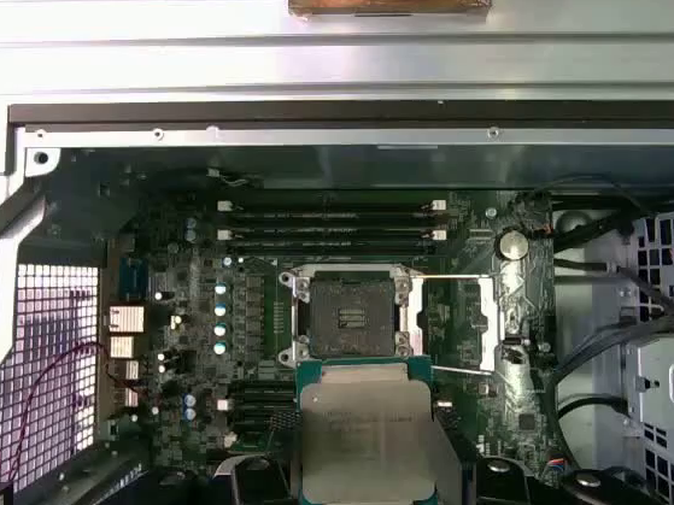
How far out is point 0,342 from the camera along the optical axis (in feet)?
0.681

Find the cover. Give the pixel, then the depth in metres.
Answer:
(459, 324), 0.336 metres

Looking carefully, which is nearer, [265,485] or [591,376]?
[265,485]

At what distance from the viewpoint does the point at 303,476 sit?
15.6 cm

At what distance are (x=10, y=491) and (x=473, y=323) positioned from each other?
277 mm

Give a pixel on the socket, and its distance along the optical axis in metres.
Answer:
[346, 317], 0.336 metres

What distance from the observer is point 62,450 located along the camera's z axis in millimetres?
270

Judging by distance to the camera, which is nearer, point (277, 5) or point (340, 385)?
point (340, 385)

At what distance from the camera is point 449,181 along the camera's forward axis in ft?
1.041

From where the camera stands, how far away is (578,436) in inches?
13.52

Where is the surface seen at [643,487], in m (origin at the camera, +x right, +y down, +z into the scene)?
(0.213, 0.163, 0.331)

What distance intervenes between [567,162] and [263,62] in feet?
0.768

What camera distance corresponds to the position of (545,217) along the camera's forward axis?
13.29 inches

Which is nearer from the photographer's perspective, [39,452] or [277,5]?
[39,452]

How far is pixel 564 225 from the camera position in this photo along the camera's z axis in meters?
0.354

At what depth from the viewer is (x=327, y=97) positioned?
36.4 cm

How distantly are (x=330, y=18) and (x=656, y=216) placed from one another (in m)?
0.276

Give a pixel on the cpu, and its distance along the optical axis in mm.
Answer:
[365, 436], 159 mm

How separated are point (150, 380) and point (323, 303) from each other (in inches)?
5.22

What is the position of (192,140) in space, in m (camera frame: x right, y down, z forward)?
(-0.059, -0.046, 0.196)
